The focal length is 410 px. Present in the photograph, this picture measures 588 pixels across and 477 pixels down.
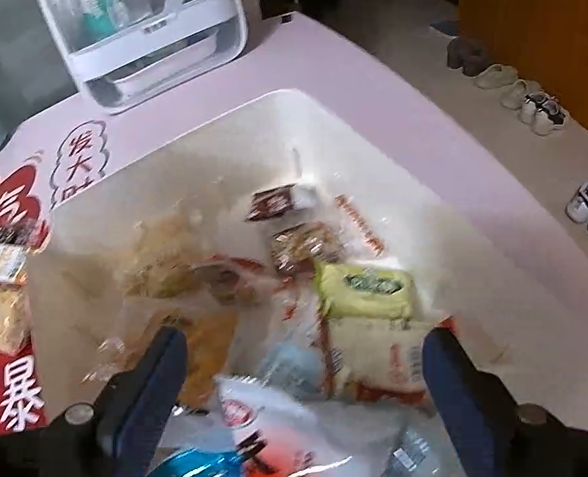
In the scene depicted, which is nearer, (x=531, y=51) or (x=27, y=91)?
(x=27, y=91)

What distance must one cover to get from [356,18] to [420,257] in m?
2.448

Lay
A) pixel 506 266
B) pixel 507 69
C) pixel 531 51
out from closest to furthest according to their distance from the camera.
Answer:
pixel 506 266 → pixel 531 51 → pixel 507 69

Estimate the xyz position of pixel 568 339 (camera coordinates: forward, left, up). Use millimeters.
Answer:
(151, -126, -48)

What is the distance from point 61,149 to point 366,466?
0.528 metres

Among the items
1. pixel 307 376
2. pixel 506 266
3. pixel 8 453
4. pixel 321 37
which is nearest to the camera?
pixel 8 453

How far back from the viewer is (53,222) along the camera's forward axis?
0.870 ft

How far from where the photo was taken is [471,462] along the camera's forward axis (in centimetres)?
7.2

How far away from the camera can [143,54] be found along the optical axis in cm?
44.6

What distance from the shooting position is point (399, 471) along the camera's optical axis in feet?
0.554

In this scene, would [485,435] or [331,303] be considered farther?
[331,303]

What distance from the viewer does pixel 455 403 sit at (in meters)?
0.085

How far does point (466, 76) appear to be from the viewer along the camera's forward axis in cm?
166.4

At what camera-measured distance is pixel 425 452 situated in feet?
0.571

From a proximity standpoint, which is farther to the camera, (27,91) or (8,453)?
(27,91)

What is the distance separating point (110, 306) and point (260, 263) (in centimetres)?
13.6

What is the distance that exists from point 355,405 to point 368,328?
0.188ft

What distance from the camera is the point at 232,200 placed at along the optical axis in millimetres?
341

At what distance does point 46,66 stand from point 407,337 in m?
0.720

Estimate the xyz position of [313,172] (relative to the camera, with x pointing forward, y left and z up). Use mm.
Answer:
(342, -17, 57)

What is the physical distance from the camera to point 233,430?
0.179 m

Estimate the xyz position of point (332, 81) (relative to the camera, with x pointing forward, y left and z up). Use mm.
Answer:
(458, -45, 188)

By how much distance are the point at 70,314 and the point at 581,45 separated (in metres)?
1.745
